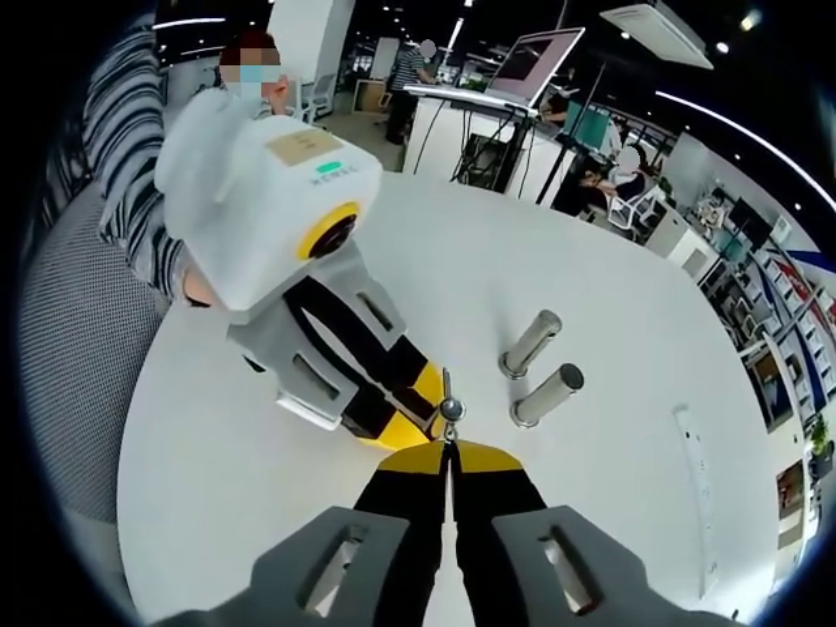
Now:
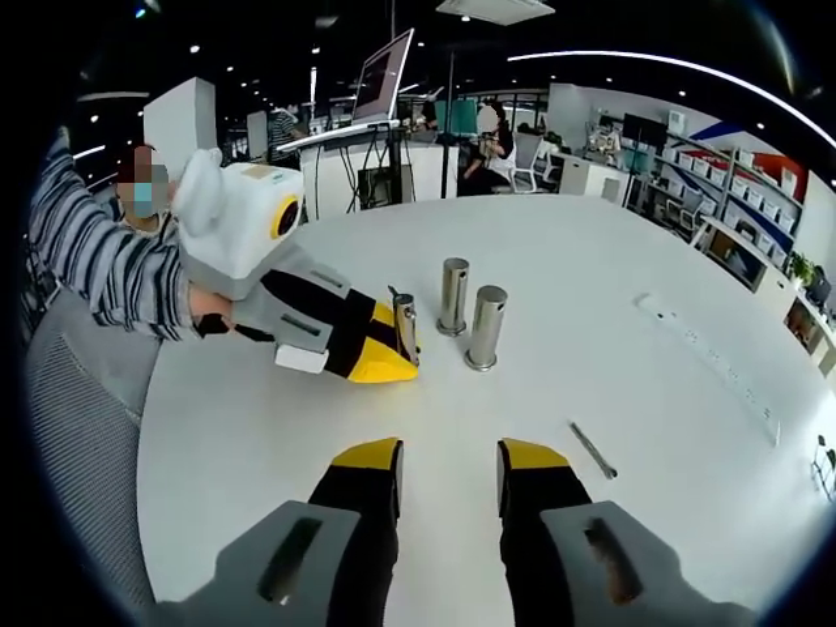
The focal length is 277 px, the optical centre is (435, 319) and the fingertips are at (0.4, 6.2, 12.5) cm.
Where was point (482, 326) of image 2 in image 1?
[544, 391]
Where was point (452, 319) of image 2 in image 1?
[519, 362]
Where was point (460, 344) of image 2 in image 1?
[513, 390]
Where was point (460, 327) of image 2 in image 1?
[521, 372]
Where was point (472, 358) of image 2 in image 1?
[518, 411]
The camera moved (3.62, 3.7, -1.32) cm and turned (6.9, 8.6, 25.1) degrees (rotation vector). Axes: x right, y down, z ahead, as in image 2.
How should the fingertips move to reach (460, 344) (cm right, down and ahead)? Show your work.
In image 1: (513, 390)
Lens distortion: small
Without the rotation = (513, 390) rotated by (-6.9, -8.6, -25.1) degrees = (502, 391)
Parallax in y = 391 − 344 = 47 px
Pixels from centre = 391 − 319 = 72 px
Depth = (focal length × move down − pixels from centre × move ahead) / parallax = (277 × 3.7 − 72 × (-1.32)) / 47 = (1024.9 − (-95.04)) / 47 = 1119.94 / 47 = 23.8 cm
Right of the camera = (x − centre x) × depth / focal length = (460 − 435) × 23.8 / 277 = 2.1 cm
Down from the camera = (y − centre y) × depth / focal length = (344 − 319) × 23.8 / 277 = 2.1 cm
From the fingertips = (right, down, depth) − fingertips = (2.1, 2.1, 23.8) − (0.4, 6.2, 12.5) = (1.7, -4.1, 11.3) cm
Between the fingers? no
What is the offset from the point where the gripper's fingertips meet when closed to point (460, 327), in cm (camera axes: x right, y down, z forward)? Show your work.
In image 1: (521, 372)
Lens distortion: small
Without the rotation = (521, 372) rotated by (-6.9, -8.6, -25.1) degrees = (501, 371)
Parallax in y = 371 − 327 = 44 px
Pixels from centre = 371 − 319 = 52 px
Depth = (focal length × move down − pixels from centre × move ahead) / parallax = (277 × 3.7 − 52 × (-1.32)) / 44 = (1024.9 − (-68.64)) / 44 = 1093.54 / 44 = 24.9 cm
Right of the camera = (x − centre x) × depth / focal length = (460 − 435) × 24.9 / 277 = 2.2 cm
Down from the camera = (y − centre y) × depth / focal length = (327 − 319) × 24.9 / 277 = 0.7 cm
From the fingertips = (right, down, depth) − fingertips = (2.2, 0.7, 24.9) − (0.4, 6.2, 12.5) = (1.8, -5.5, 12.4) cm
Between the fingers? no
